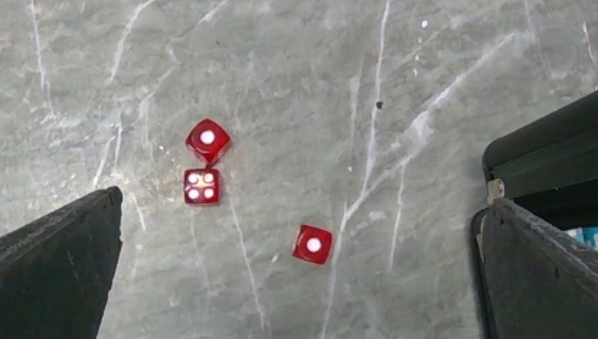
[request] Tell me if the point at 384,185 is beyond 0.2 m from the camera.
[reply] Yes.
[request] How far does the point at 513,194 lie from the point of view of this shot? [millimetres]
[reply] It's about 274 mm away.
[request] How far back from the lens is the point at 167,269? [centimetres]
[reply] 32.6 cm from the camera.
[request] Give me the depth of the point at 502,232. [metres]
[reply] It's 0.130 m away.
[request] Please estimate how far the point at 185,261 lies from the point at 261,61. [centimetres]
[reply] Just about 11.4 cm.
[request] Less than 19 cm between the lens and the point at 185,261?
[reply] No.
